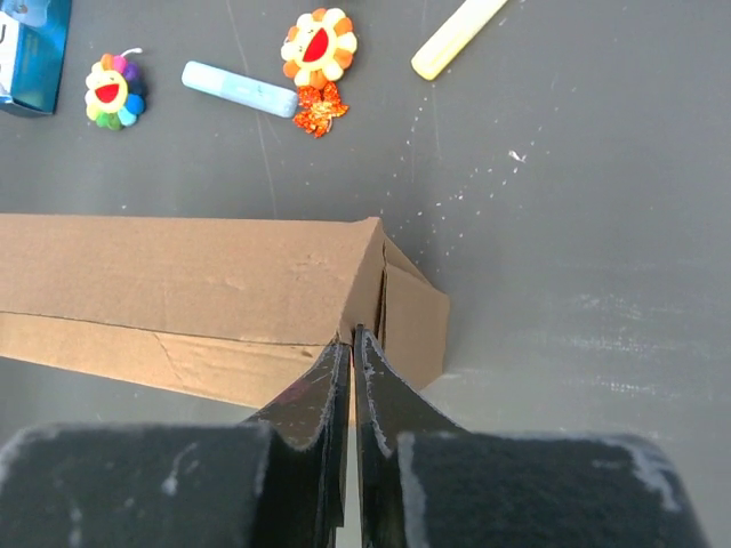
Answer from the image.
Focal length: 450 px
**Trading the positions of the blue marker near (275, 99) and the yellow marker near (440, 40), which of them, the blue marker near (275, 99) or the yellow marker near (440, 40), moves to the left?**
the yellow marker

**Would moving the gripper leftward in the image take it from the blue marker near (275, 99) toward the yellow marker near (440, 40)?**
no

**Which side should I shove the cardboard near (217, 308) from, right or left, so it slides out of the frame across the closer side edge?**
right

